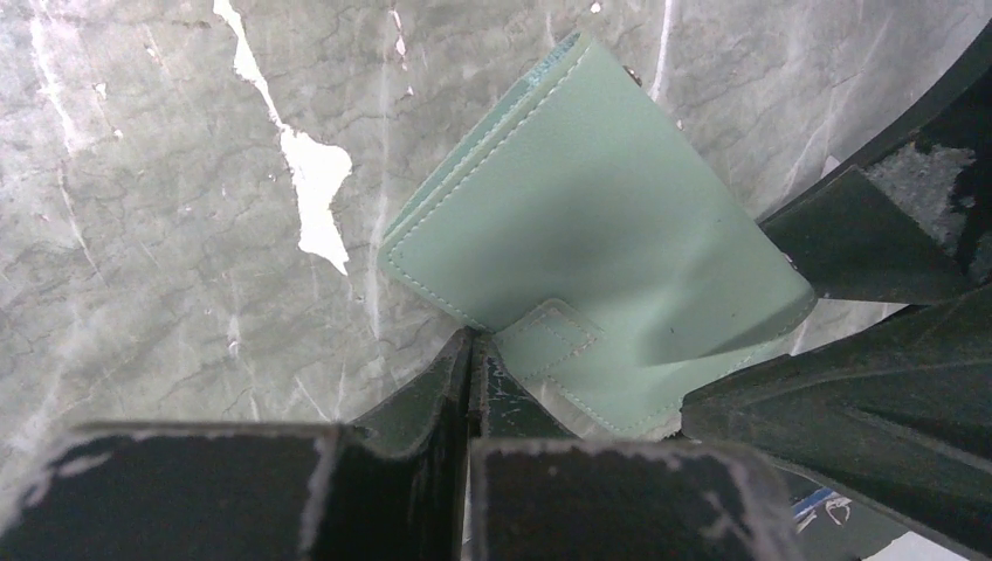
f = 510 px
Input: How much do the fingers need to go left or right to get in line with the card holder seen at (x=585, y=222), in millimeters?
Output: right: 28 mm
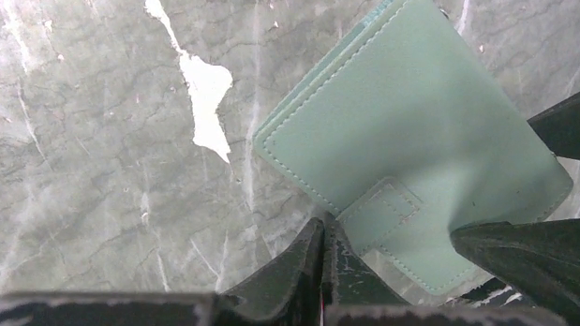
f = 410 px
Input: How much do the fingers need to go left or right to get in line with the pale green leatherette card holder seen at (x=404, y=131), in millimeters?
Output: right: 27 mm
